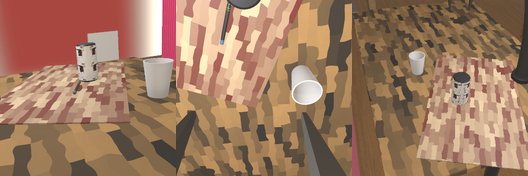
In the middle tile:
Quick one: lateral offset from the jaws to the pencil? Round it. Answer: Left: 8 cm
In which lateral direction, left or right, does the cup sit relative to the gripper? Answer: Right
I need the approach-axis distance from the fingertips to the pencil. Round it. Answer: 35 cm
